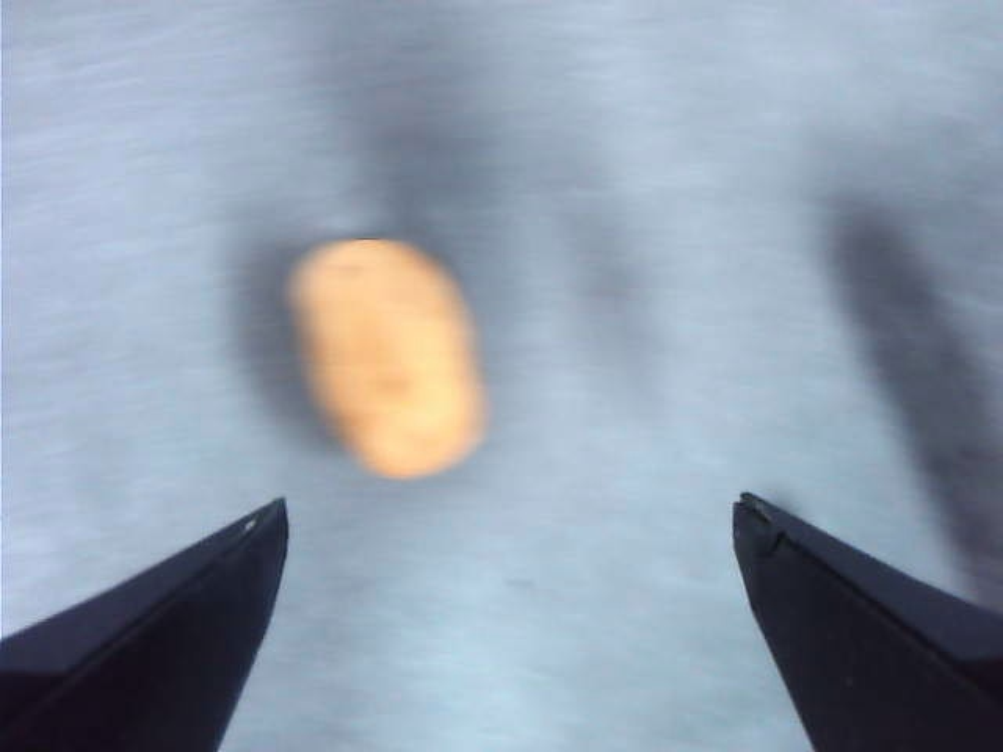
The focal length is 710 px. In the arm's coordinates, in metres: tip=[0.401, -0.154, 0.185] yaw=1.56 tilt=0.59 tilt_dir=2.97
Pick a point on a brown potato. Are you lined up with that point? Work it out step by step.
Brown potato: pixel (381, 312)
Where the gripper would land: (470, 532)
Offset right in the image ~ -0.036 m
Offset up in the image ~ 0.078 m
Image right, in the arm's axes = (cos(yaw), sin(yaw)) = (cos(1.56), sin(1.56)) = (0.011, 1.000)
Image up, in the arm's axes = (-sin(yaw), cos(yaw)) = (-1.000, 0.011)
Move = offset right * image right + offset up * image up = -0.036 * (0.011, 1.000) + 0.078 * (-1.000, 0.011) = (-0.078, -0.035) m
Target = tip + move = (0.401, -0.154) + (-0.078, -0.035) = (0.323, -0.189) m
Distance to move = sqrt((-0.078)**2 + (-0.035)**2) = 0.085 m
Lined up (within 0.02 m)? 0.085 >= 0.02, so no
